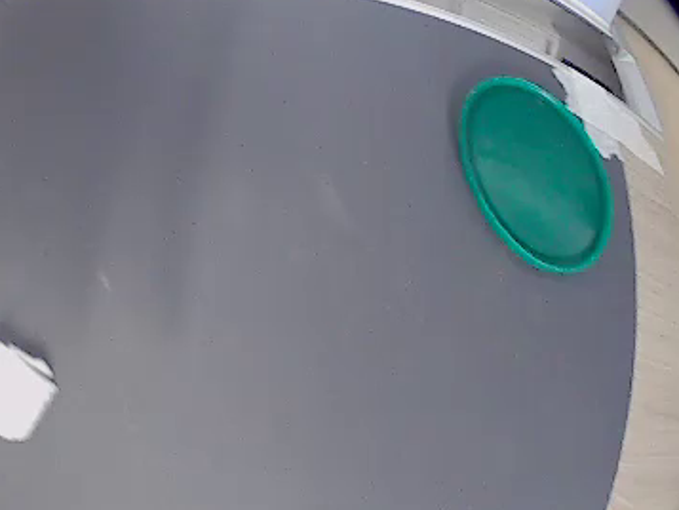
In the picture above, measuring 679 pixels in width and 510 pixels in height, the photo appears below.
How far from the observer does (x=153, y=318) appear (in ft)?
0.54

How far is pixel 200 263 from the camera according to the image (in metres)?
0.17

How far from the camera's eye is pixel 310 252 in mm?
180

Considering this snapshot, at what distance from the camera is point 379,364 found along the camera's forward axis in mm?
175

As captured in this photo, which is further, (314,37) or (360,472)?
(314,37)

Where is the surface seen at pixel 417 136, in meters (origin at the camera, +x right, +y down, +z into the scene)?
(0.032, -0.046, 0.198)

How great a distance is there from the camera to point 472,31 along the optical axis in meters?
0.22

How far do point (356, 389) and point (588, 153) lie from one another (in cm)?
15.7

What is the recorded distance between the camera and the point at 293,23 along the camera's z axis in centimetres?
20.2

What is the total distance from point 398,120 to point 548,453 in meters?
0.14

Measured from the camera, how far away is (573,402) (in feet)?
0.61

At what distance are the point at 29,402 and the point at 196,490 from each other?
0.06 m

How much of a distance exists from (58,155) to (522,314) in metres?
0.18

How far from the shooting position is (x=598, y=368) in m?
0.19

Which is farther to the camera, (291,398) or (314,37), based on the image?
(314,37)

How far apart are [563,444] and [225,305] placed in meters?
0.15

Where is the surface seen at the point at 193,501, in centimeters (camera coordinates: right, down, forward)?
(-4.5, 7.9, 15.5)

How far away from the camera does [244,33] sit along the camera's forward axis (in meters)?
0.20

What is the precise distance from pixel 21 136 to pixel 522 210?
0.20 meters

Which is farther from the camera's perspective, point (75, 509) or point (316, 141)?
point (316, 141)

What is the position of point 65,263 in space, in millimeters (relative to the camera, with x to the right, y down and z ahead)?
(-91, 2, 165)
